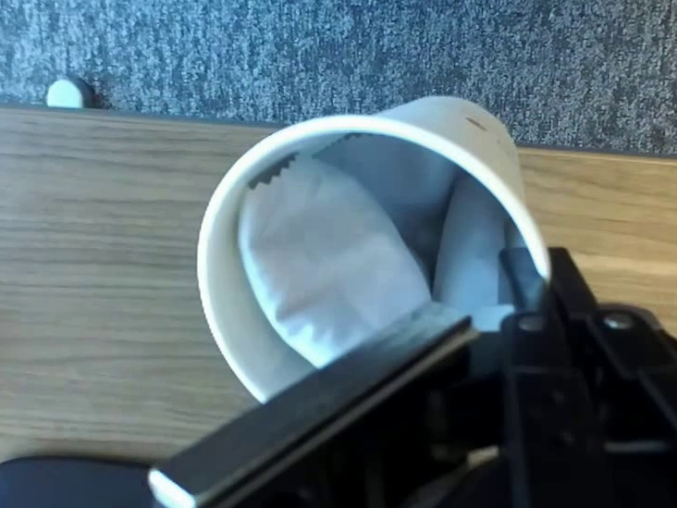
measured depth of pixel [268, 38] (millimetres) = 1066
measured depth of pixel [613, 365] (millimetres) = 112
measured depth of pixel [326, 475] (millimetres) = 95
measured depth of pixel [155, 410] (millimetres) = 399
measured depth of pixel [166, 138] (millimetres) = 353
